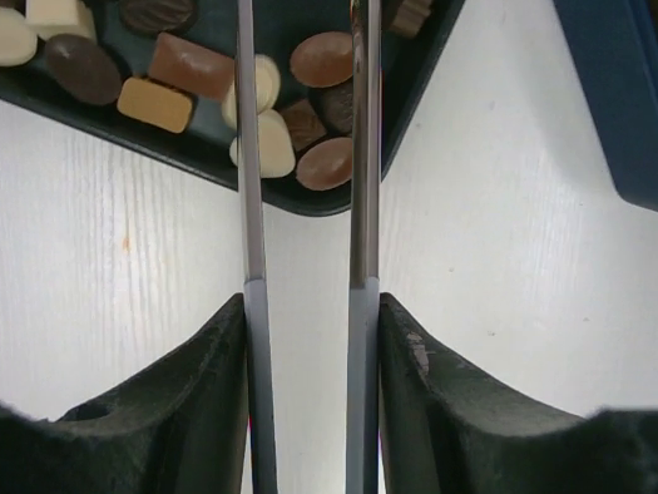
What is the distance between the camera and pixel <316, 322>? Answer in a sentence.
Looking through the camera, pixel <316, 322> is about 31.4 centimeters away.
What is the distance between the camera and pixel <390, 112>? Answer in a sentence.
Looking through the camera, pixel <390, 112> is about 27.1 centimeters away.
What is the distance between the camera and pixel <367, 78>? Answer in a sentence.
Looking through the camera, pixel <367, 78> is about 13.0 centimeters away.
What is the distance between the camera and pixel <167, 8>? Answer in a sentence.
Looking through the camera, pixel <167, 8> is about 23.9 centimeters away.
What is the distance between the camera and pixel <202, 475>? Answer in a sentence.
Looking through the camera, pixel <202, 475> is about 7.7 centimeters away.
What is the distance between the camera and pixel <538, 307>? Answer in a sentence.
Looking through the camera, pixel <538, 307> is about 34.0 centimeters away.
